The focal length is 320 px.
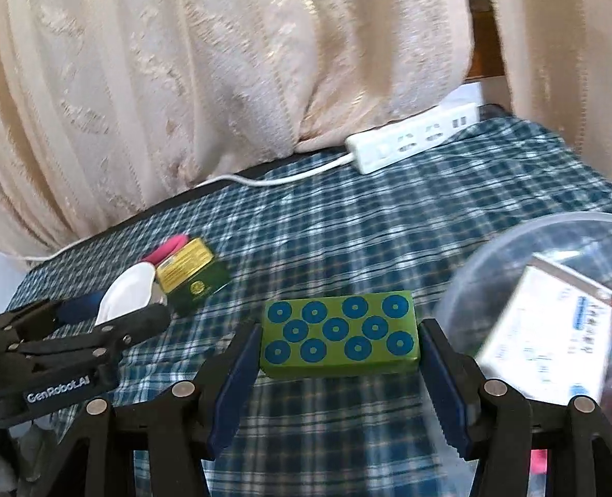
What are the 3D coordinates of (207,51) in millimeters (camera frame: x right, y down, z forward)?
(-121, -225, 306)

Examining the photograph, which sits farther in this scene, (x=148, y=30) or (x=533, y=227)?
(x=148, y=30)

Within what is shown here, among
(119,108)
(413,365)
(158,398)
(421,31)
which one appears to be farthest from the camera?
(119,108)

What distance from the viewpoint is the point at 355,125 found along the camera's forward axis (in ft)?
1.182

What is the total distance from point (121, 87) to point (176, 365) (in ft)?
1.403

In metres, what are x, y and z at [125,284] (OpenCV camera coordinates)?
(-0.132, 0.026, 0.205)

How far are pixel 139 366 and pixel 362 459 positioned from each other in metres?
0.213

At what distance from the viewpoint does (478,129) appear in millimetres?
347

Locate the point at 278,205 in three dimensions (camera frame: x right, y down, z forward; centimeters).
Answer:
(-3.4, -5.1, 38.4)

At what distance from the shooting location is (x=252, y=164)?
487 mm

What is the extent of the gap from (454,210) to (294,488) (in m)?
0.256

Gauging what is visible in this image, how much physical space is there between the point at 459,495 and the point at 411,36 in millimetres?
372

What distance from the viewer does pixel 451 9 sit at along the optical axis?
0.825 feet

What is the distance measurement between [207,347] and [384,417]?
15.4cm

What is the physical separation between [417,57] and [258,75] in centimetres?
18.4

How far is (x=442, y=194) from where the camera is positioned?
0.290m

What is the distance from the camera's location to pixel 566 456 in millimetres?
41

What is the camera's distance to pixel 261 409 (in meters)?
0.190

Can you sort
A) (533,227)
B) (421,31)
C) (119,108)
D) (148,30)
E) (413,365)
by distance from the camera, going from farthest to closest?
(119,108), (148,30), (421,31), (533,227), (413,365)

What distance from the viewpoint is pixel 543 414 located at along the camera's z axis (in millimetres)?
57

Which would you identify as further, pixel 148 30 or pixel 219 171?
pixel 219 171

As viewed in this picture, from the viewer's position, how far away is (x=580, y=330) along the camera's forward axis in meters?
0.109

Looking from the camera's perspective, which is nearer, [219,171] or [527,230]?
[527,230]
